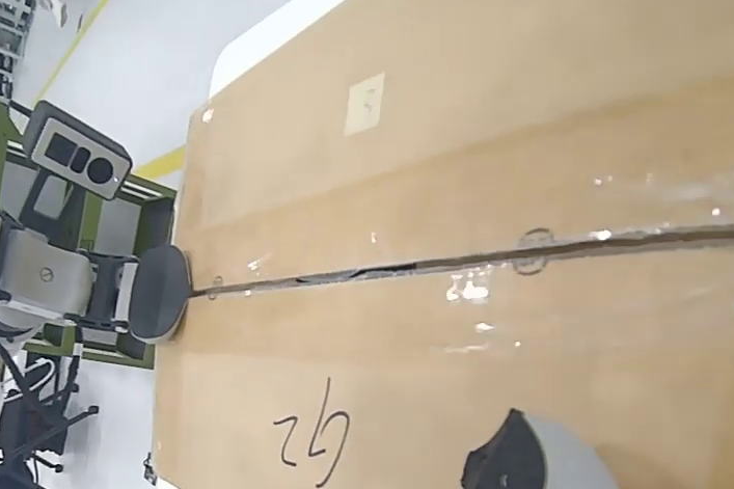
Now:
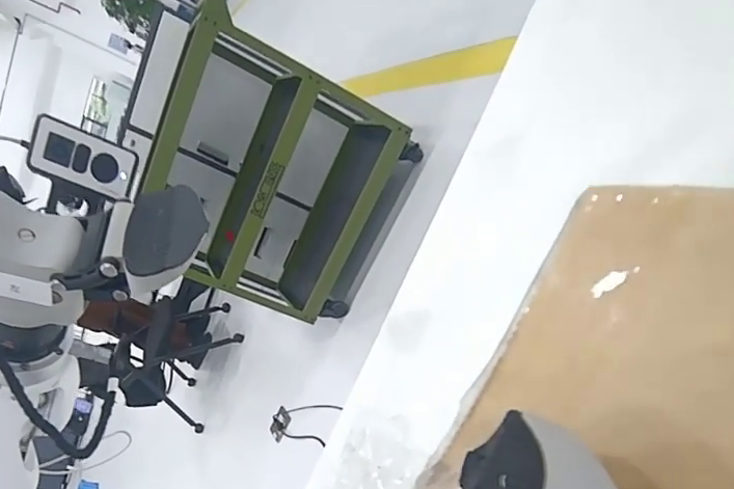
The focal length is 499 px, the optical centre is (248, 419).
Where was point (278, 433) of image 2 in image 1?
[152, 477]
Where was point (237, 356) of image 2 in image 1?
[96, 427]
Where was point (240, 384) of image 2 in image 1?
[106, 452]
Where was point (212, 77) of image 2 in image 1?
[10, 181]
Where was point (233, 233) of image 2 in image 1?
hidden
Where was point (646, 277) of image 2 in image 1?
[211, 129]
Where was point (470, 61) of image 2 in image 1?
hidden
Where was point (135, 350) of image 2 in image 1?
out of view
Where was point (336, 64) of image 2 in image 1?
hidden
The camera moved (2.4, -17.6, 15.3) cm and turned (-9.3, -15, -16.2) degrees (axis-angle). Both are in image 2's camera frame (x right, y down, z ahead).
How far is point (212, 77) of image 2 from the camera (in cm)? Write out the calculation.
Same point in image 1: (10, 181)
Lens distortion: too large to triangulate
Depth ≈ 139.0 cm
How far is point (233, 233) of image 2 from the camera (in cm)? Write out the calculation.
Same point in image 1: hidden, so can't triangulate
Depth ≈ 152.7 cm
